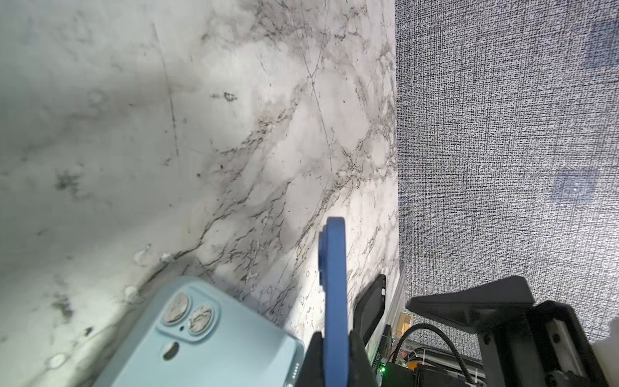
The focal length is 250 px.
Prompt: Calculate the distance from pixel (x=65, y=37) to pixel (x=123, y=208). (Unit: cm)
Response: 5.8 cm

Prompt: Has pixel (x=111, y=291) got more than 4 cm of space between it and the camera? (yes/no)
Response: yes

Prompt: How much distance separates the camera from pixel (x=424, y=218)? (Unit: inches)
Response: 24.3 in

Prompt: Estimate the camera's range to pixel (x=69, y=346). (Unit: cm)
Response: 9.5 cm

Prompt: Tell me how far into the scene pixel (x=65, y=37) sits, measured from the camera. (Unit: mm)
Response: 95 mm

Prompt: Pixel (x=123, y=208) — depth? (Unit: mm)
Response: 109 mm

